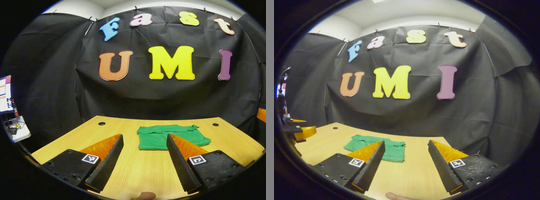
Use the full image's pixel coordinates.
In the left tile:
Operator: Looking at this photo, is the surface at x=158, y=128 or the surface at x=141, y=72 farther from where the picture was taken?
A. the surface at x=141, y=72
B. the surface at x=158, y=128
Robot: A
Operator: Depth to the surface at x=141, y=109, please.
A. 35.4cm
B. 69.7cm
C. 137.3cm
Robot: B
Operator: the depth at the surface at x=220, y=112?
A. 50.0cm
B. 107.7cm
Robot: A
Operator: 30cm — is the surface at x=165, y=103 closer than that to the camera?
A. Yes
B. No
Robot: B
Operator: How far does the surface at x=95, y=59 lie from the point of view of this shot?
A. 141.7cm
B. 69.8cm
C. 287.5cm
D. 34.4cm
Robot: B
